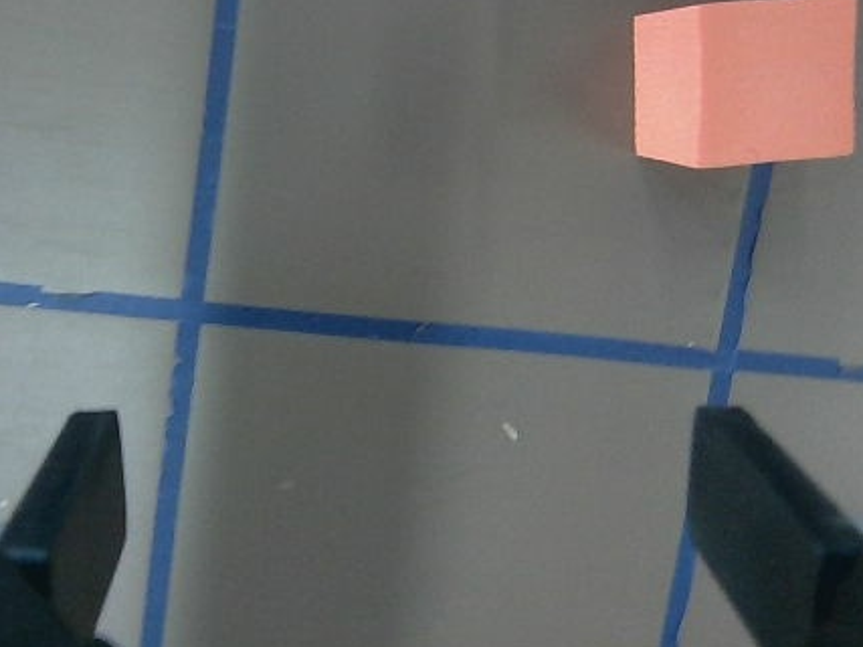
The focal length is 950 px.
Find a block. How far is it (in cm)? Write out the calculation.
Location: (738, 81)
Opposite edges: (635, 90), (853, 74)
Size in the image = √((853 - 635)² + (90 - 74)²) = 219 px
Real size ≈ 8.1 cm
Depth = focal length × real size / size in the image = 950 × 8.1 / 219 = 35.1 cm
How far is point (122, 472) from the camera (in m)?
0.145
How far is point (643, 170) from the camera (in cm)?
41.1
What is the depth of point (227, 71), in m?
0.393
